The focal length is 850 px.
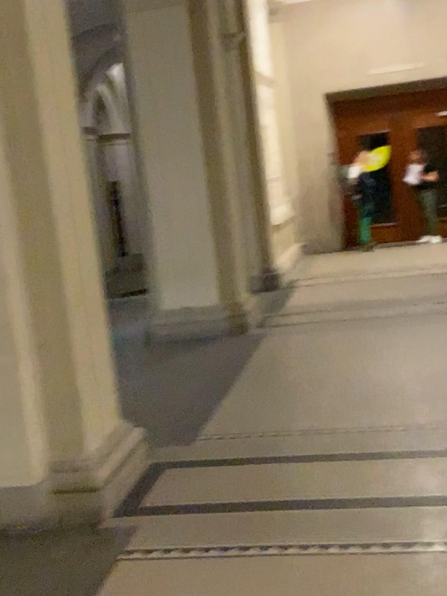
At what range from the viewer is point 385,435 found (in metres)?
4.58

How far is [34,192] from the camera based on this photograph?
3.96 m

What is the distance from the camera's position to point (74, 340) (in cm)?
417

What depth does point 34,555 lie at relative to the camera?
367 cm

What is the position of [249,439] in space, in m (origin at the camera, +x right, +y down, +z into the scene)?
(0.15, 0.78, 4.75)

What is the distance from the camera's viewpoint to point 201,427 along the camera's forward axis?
5.02 meters

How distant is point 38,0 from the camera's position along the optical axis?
12.7 feet

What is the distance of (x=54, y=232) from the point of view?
13.3 feet

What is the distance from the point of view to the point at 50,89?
3.98 metres

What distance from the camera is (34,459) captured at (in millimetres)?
3944

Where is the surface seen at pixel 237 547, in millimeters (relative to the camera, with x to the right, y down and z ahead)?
(58, 1005, 3475)
